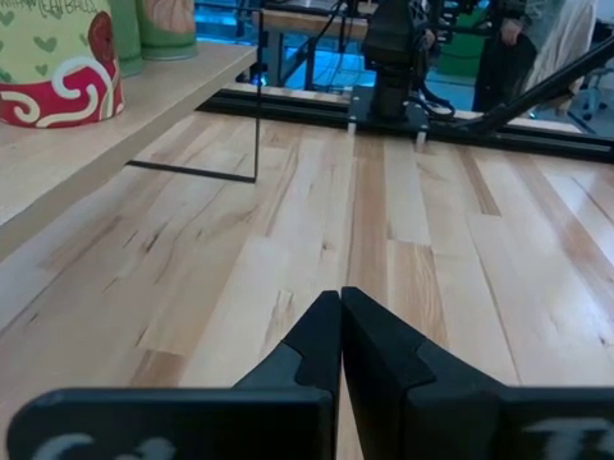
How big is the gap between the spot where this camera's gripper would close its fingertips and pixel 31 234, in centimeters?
10.9

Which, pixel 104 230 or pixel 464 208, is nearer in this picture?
pixel 104 230

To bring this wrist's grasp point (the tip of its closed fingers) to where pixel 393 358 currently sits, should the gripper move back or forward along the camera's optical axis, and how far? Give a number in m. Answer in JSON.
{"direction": "back", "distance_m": 0.042}

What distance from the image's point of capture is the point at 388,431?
0.07 m

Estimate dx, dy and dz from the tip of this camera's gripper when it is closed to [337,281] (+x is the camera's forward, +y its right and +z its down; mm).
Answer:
(240, 17, 24)

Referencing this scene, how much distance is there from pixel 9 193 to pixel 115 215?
27.5 cm

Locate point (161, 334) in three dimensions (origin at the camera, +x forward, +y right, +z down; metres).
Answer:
(0.285, -0.101, 0.073)

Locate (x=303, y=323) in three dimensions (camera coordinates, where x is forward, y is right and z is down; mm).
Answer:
(83, -1, 19)

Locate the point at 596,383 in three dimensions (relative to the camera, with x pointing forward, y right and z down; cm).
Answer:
(28.4, 19.8, 10.6)

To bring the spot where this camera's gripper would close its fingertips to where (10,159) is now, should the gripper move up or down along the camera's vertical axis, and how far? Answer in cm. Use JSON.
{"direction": "up", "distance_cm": 4.9}

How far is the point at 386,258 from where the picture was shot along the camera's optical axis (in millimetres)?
384

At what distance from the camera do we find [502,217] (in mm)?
466

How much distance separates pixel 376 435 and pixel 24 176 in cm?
15.2

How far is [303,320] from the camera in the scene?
8.3 cm

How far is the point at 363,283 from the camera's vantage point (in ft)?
1.15

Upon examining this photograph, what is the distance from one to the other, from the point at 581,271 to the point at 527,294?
0.265 ft

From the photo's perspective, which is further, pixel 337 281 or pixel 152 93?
pixel 337 281

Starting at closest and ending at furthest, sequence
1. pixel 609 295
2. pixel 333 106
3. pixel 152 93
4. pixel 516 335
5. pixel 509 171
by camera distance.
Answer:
pixel 152 93 < pixel 516 335 < pixel 609 295 < pixel 509 171 < pixel 333 106

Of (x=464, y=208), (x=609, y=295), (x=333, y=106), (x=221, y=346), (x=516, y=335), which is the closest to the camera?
(x=221, y=346)

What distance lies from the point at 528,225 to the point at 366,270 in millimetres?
216

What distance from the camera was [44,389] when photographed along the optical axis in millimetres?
242

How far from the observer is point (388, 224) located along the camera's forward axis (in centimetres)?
43.4

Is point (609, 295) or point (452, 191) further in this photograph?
point (452, 191)

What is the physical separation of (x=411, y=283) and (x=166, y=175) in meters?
0.30

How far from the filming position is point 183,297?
1.042ft

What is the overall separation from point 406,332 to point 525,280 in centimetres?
34.6

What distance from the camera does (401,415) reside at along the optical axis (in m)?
0.06
